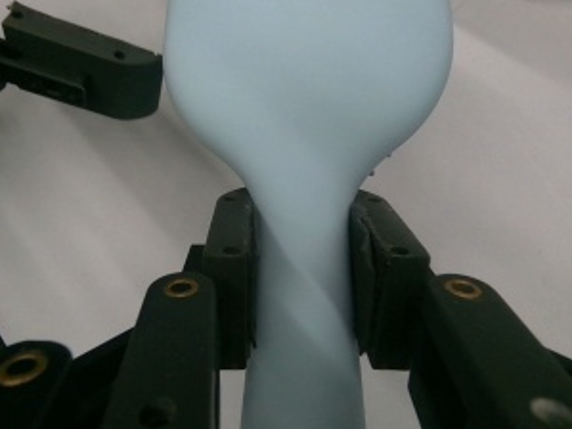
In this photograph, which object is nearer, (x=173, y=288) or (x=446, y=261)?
(x=173, y=288)

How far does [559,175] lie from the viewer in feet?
0.628

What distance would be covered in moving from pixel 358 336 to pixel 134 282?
12.9cm

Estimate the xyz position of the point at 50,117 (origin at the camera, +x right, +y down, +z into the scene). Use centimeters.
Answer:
(-13.2, -5.4, 22.5)

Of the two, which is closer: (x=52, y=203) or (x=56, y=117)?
(x=52, y=203)

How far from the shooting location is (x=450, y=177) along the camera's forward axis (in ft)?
0.639

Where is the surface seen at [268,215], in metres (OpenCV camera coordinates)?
(-0.004, 0.000, 0.086)

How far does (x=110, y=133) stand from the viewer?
0.715 feet

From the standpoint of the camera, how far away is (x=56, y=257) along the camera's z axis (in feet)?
0.628

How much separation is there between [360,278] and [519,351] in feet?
0.104

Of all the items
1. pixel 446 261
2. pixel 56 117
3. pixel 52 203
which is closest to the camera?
pixel 446 261

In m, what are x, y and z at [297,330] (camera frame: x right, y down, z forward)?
(0.002, 0.024, 0.085)

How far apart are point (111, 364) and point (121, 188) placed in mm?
154

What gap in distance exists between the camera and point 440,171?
0.196 metres

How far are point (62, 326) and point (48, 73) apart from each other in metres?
0.119

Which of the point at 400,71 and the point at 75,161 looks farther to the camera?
the point at 75,161

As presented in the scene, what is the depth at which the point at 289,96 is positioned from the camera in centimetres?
7.9

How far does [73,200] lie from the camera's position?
0.667 ft

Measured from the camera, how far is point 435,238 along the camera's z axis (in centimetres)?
18.3

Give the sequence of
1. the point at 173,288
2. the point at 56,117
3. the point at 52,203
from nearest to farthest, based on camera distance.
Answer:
1. the point at 173,288
2. the point at 52,203
3. the point at 56,117

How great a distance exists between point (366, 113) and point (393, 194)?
0.387ft

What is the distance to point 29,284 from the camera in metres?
0.187

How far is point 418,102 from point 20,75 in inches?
3.94
